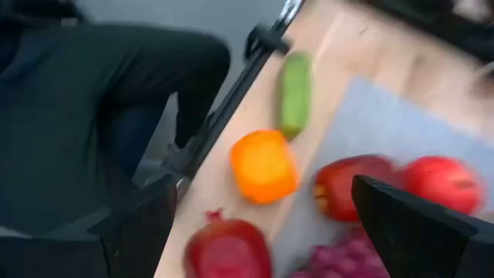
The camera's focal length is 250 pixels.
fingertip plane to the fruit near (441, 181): 129mm
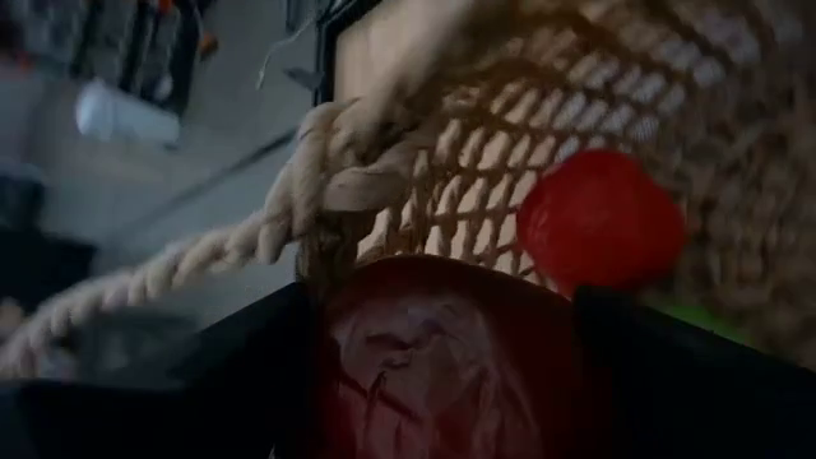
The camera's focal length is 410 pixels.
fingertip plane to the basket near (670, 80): 155mm
